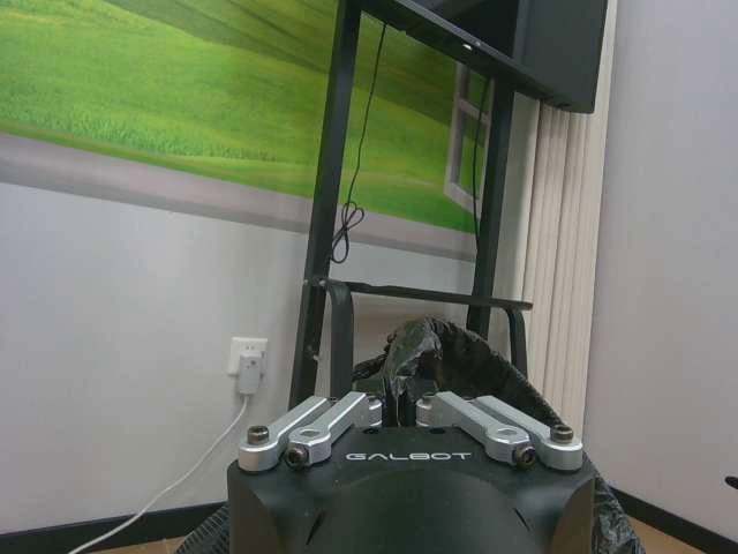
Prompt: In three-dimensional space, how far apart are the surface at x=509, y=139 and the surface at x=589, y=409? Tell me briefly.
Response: Somewhere around 0.90 metres.

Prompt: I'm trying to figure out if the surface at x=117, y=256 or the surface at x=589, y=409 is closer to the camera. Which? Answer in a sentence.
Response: The surface at x=117, y=256 is nearer.

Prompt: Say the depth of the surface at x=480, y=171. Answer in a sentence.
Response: I'd say 1.37 metres.

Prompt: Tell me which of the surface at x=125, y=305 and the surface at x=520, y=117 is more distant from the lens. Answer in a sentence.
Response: The surface at x=520, y=117 lies farther out.

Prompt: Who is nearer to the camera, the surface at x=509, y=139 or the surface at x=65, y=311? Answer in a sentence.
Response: That's the surface at x=65, y=311.

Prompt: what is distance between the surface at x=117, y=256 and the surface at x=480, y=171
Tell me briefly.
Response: Straight line: 1.00 metres.

